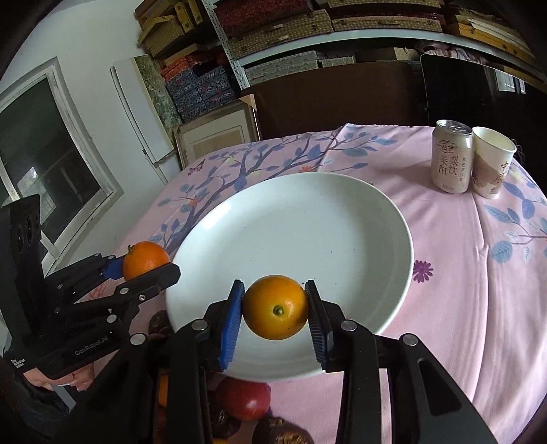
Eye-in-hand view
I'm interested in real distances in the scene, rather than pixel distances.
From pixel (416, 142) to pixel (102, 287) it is 67 cm.
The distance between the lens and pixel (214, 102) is 113 cm.
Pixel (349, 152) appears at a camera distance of 35 cm.
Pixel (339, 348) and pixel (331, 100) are 105 cm apart.
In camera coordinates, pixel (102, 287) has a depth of 30 cm.
